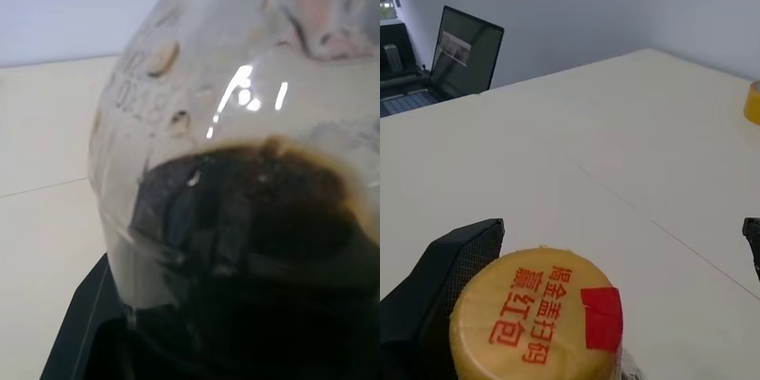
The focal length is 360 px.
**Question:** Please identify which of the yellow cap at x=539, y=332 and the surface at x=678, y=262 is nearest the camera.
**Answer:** the yellow cap at x=539, y=332

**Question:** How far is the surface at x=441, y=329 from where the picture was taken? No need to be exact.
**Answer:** about 3 inches

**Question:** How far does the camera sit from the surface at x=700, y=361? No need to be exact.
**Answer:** about 8 inches

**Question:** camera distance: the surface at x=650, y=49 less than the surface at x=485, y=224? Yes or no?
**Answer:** no

